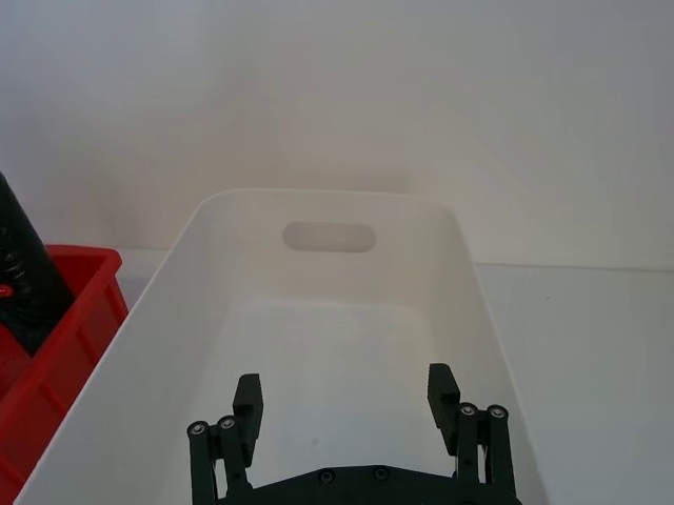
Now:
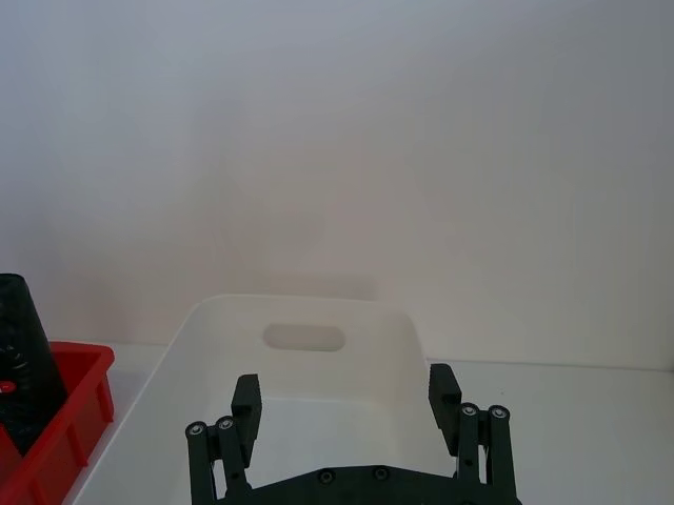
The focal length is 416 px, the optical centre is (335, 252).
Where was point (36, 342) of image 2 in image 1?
[29, 244]
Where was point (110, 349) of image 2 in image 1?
[116, 252]
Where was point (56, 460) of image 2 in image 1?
[68, 365]
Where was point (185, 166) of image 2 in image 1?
[181, 34]
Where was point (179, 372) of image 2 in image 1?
[189, 275]
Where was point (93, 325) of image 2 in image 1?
[102, 229]
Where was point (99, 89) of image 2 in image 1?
out of view
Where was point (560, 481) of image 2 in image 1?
[612, 392]
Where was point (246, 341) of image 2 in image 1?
[265, 242]
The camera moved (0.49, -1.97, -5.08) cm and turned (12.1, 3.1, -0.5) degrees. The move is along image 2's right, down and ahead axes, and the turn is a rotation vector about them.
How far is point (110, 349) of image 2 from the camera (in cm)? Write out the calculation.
Same point in image 1: (116, 252)
Lens distortion: small
Without the rotation = (116, 252) rotated by (-12.1, -3.1, 0.5) degrees = (81, 340)
Parallax in x = 81 - 110 = -29 px
Pixels from centre = 81 - 335 = -254 px
Depth = (focal length × move right - pixels from centre × move ahead) / parallax = (416 × 0.49 - (-254) × (-5.08)) / (-29) = (203.84 - 1290.32) / (-29) = -1086.48 / (-29) = 37.5 cm
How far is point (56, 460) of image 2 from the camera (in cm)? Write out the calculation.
Same point in image 1: (68, 365)
Lens distortion: small
Without the rotation = (68, 365) rotated by (-12.1, -3.1, 0.5) degrees = (8, 471)
Parallax in x = 8 - 56 = -48 px
Pixels from centre = 8 - 335 = -327 px
Depth = (focal length × move right - pixels from centre × move ahead) / parallax = (416 × 0.49 - (-327) × (-5.08)) / (-48) = (203.84 - 1661.16) / (-48) = -1457.32 / (-48) = 30.4 cm
